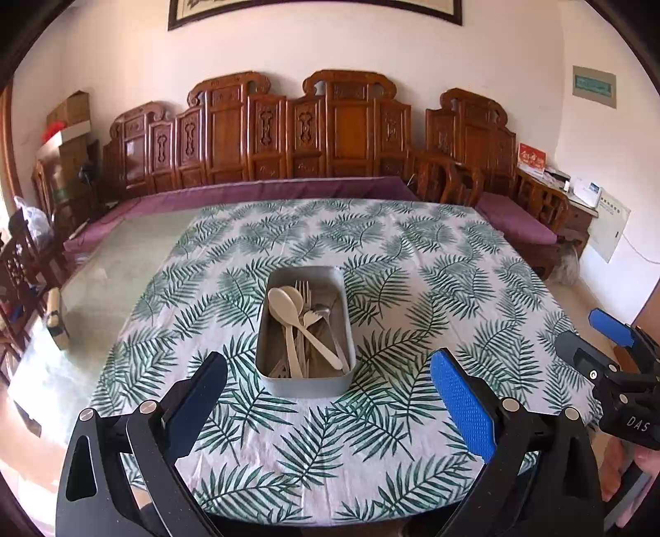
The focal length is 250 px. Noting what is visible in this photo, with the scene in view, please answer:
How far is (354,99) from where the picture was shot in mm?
1131

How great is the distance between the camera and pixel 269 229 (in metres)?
0.63

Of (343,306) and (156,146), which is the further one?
(156,146)

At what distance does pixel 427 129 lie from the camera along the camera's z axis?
1209 millimetres

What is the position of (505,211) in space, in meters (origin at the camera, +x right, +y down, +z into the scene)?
(0.914, -0.363, 1.053)

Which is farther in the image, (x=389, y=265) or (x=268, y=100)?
(x=268, y=100)

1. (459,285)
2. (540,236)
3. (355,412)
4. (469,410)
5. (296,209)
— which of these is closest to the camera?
(469,410)

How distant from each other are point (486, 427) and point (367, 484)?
23.4 centimetres

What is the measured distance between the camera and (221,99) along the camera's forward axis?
3.544 feet

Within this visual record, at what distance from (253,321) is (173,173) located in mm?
1406

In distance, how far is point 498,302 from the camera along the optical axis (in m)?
0.44

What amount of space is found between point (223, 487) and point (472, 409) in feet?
0.93

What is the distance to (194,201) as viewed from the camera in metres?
1.10

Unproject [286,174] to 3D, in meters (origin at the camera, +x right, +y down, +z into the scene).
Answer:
(-0.240, -0.590, 1.314)

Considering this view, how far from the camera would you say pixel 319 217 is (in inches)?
27.10

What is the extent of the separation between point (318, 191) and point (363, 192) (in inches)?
8.35

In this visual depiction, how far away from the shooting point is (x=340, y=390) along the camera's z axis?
294mm
